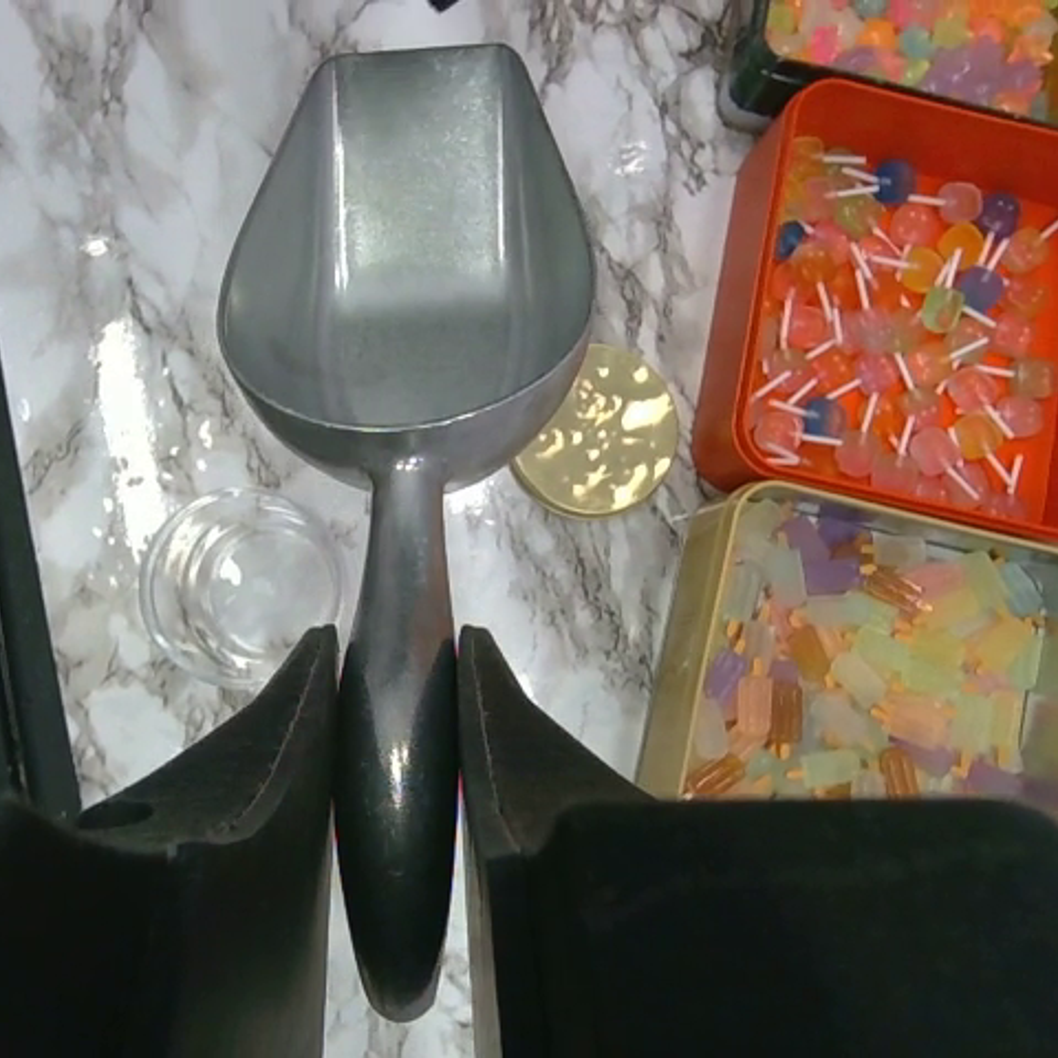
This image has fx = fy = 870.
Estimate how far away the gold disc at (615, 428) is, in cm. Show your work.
Real size ≈ 8.3 cm
Edge pixels: (560, 512), (654, 370)
Size in the image = sqrt((654 - 560)^2 + (512 - 370)^2) = 170 px
Distance = focal length * real size / size in the image = 870 * 8.3 / 170 = 42.5 cm
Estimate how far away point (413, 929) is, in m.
0.115
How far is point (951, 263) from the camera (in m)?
0.429
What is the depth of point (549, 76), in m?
0.437
